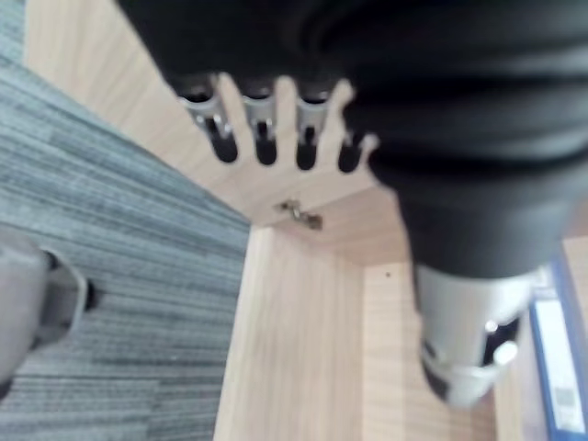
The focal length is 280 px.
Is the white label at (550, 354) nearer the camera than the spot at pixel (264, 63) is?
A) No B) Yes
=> A
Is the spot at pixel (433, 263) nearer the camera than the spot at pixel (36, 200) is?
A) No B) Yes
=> B
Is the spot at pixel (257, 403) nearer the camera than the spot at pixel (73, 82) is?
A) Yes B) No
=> B
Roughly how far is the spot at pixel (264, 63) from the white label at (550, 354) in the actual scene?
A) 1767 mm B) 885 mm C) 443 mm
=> C
